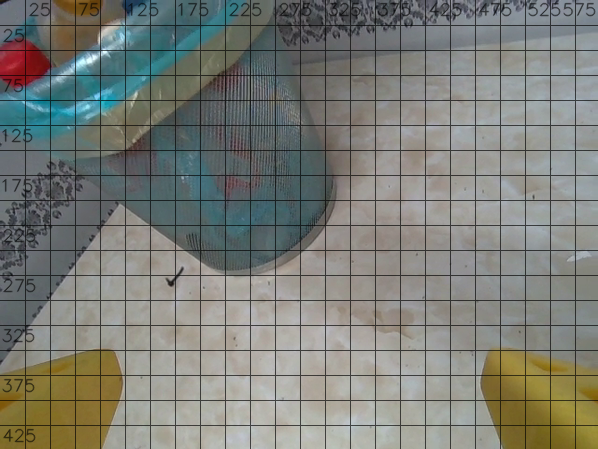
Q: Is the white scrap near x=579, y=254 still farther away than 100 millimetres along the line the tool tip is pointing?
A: Yes
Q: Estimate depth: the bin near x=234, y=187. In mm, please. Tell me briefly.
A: 327 millimetres.
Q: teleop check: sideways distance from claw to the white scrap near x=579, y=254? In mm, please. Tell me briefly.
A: For the white scrap near x=579, y=254: 244 millimetres right.
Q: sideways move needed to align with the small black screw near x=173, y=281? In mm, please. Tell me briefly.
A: Should be 165 millimetres left.
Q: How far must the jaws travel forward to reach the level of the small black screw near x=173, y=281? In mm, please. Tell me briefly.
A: About 337 millimetres.
